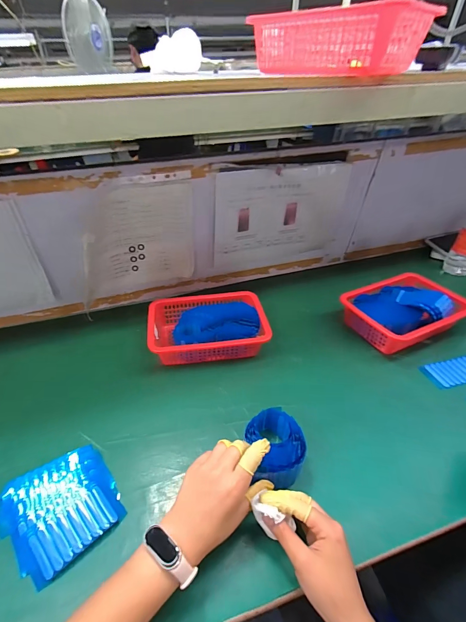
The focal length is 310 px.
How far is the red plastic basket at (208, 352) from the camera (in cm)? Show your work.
Endpoints: (146, 335), (269, 323)
Physical size ≈ 24.9 cm
Apparent size = √((269 − 146)² + (335 − 323)²) = 124 px
Depth = focal length × physical size ÷ apparent size = 310 × 24.9 ÷ 124 = 62.2 cm
